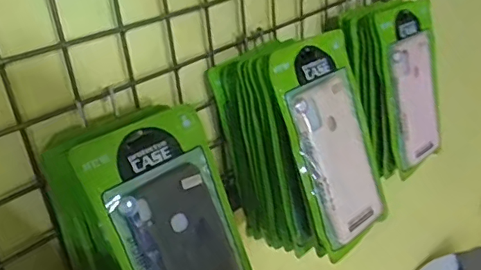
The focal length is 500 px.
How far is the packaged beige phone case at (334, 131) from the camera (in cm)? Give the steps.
Endpoints: (301, 39), (356, 243)
True size: about 21.3 cm
Size in pixels = sqrt((356 - 301)^2 + (243 - 39)^2) = 211 px
Distance = focal length * true size / size in pixels = 500 * 21.3 / 211 = 50.5 cm
